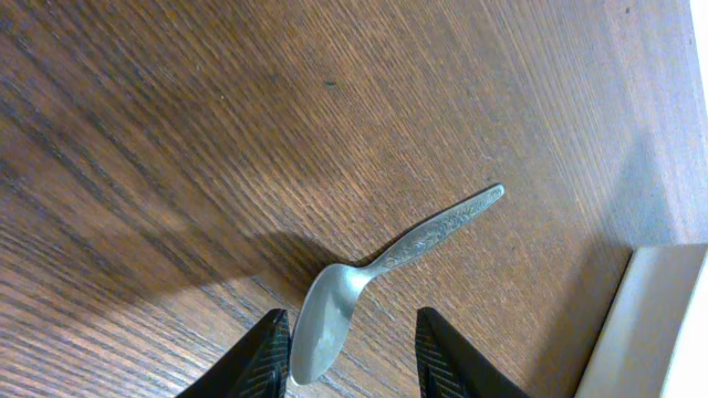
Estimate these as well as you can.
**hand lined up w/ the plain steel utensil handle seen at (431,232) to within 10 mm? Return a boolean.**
False

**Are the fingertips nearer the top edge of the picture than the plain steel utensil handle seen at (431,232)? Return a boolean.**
False

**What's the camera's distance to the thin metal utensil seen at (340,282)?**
Approximately 127 mm

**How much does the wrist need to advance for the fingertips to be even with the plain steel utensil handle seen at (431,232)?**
Approximately 59 mm

